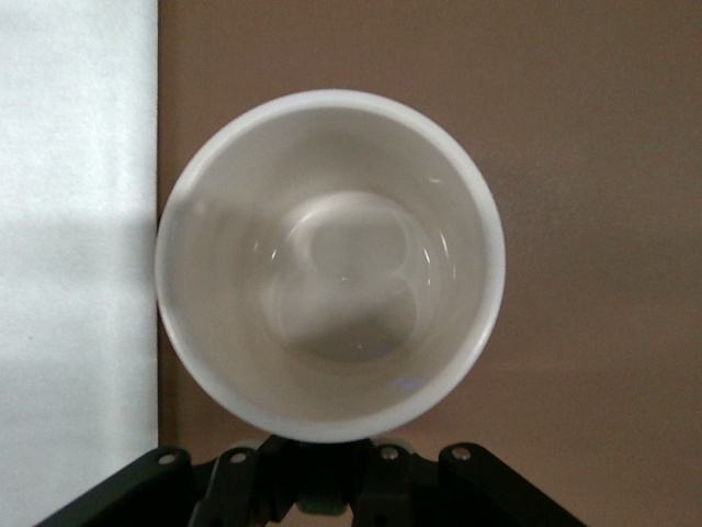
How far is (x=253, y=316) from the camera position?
0.177 metres

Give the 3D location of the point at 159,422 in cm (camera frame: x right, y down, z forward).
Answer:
(-9.9, 8.0, 21.6)

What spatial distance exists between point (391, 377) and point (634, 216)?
0.475ft

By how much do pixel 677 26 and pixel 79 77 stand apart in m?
0.284

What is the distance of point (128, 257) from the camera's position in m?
0.208

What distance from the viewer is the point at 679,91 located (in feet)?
0.659

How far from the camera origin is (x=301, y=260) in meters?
0.192

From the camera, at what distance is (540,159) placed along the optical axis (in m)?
0.204

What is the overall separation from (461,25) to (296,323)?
160 mm

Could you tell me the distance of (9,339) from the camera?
0.211 m

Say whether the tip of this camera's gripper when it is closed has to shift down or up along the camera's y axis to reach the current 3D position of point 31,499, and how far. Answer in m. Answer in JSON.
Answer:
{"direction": "down", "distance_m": 0.061}

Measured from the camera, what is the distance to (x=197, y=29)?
20.0 cm

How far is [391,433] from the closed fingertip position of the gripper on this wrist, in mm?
64

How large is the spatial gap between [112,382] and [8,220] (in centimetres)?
9.5

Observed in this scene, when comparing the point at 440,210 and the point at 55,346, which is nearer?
the point at 440,210

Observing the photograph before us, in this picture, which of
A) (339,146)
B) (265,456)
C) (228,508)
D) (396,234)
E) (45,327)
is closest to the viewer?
(228,508)

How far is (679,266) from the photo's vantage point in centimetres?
20.7

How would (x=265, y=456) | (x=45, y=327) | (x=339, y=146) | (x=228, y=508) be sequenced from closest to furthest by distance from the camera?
1. (x=228, y=508)
2. (x=265, y=456)
3. (x=339, y=146)
4. (x=45, y=327)

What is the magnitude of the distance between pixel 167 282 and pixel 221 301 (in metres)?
0.030

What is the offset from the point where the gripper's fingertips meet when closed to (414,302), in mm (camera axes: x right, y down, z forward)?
(38, -43, 28)

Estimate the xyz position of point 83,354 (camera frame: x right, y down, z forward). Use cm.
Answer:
(-13.6, 4.5, 21.2)

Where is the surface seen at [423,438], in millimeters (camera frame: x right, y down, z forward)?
(36, 88, 215)

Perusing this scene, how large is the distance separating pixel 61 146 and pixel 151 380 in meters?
0.122

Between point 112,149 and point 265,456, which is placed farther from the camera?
point 112,149

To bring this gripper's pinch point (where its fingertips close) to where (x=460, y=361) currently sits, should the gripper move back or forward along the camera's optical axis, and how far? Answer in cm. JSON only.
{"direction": "back", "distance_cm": 5.0}

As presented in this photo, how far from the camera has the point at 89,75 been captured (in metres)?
0.201

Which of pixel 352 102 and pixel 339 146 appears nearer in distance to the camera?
pixel 352 102
